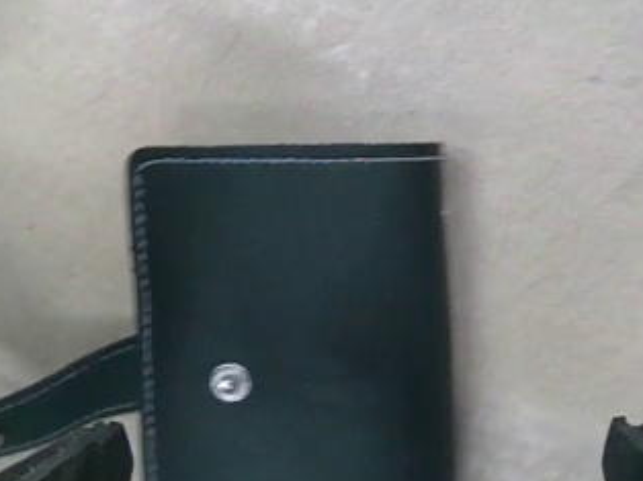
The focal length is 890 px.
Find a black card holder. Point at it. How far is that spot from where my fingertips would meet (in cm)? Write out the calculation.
Where the fingertips would meet: pixel (369, 414), depth: about 14.8 cm
Black card holder: pixel (289, 232), depth: about 19.6 cm
Ahead = object depth - fingertip depth = 19.6 - 14.8 = 4.8 cm
Right of the fingertips: about -1.8 cm
Down from the fingertips: about -3.1 cm
Straight-line distance = sqrt(ahead^2 + right^2 + down^2) = sqrt(4.8^2 + (-1.8)^2 + (-3.1)^2) = 6.0 cm
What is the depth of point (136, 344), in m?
0.213
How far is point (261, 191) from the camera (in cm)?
19.6
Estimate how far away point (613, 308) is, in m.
0.200
